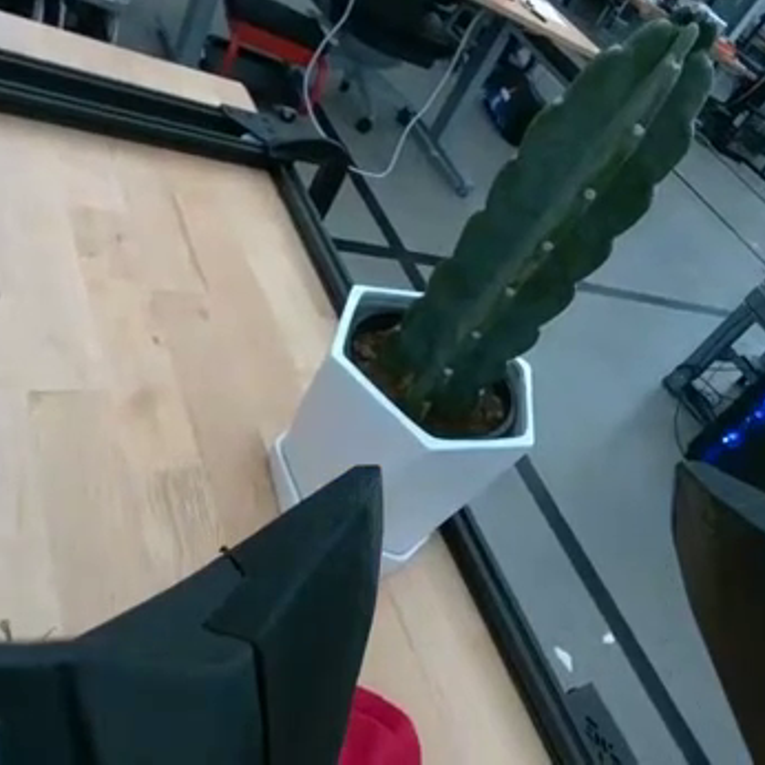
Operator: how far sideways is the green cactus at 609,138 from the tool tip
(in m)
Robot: 0.058 meters right
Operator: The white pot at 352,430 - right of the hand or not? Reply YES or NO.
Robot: NO
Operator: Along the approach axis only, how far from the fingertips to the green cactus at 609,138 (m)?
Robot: around 0.245 meters
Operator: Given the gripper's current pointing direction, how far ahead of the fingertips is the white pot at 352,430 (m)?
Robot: around 0.265 meters
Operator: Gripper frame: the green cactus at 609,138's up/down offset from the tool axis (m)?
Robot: 0.041 meters up
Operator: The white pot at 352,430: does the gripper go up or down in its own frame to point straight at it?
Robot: down
